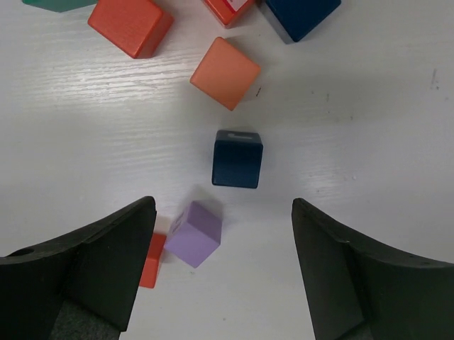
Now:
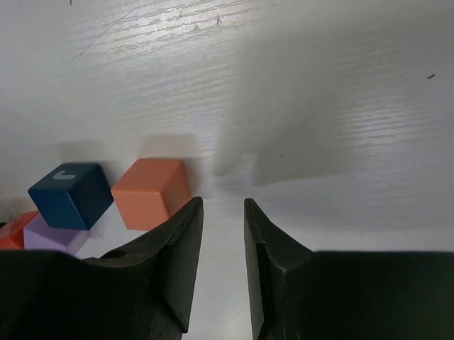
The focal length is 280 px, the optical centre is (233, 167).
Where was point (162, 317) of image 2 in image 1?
on the gripper
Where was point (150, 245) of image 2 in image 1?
on the gripper
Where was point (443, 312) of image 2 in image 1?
on the gripper
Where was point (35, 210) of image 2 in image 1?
hidden
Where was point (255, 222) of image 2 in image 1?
on the gripper
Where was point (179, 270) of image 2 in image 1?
on the gripper
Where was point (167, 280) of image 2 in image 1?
on the gripper
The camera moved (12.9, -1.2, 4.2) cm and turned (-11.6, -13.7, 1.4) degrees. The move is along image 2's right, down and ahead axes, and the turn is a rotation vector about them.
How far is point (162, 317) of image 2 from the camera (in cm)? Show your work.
In image 1: it moves with the camera, so can't triangulate
Estimated depth ≈ 7.0 cm
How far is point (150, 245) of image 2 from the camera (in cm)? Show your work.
In image 1: it moves with the camera, so can't triangulate
Estimated depth ≈ 8.1 cm
